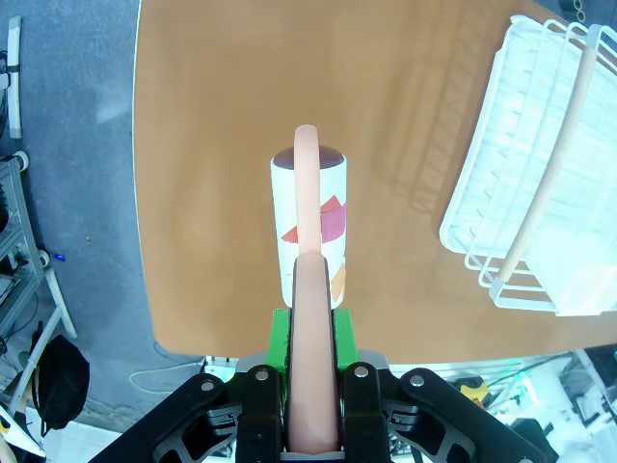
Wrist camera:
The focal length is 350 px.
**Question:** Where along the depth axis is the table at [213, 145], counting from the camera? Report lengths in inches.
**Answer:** approx. 14 in

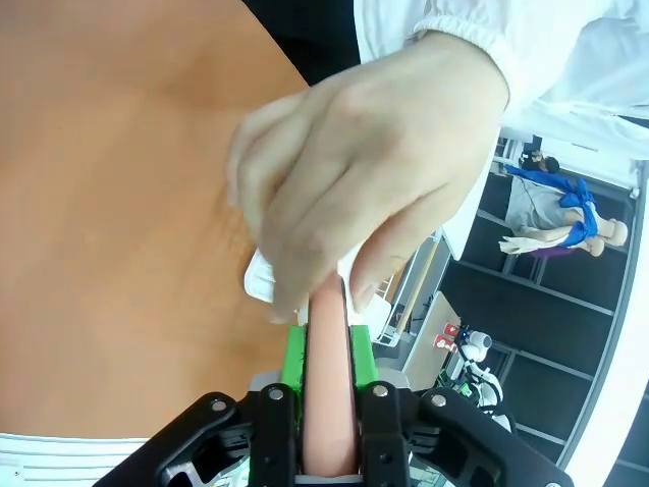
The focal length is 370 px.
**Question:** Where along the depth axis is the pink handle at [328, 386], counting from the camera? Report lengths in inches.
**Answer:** approx. 4 in

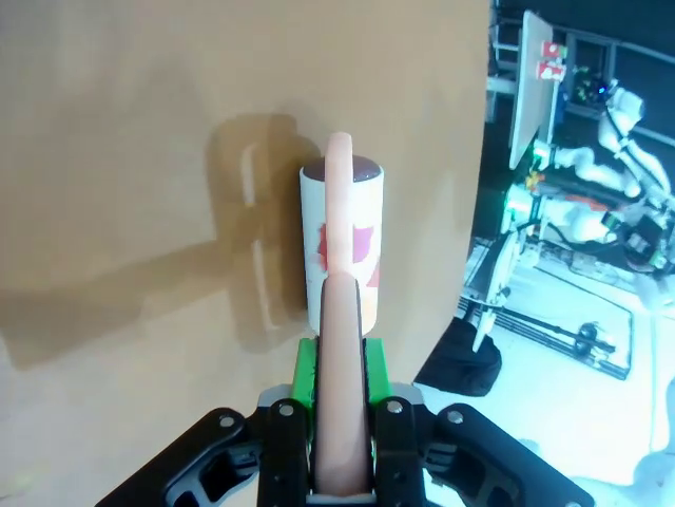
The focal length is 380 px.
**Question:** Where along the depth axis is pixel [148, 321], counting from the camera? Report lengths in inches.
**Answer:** approx. 6 in

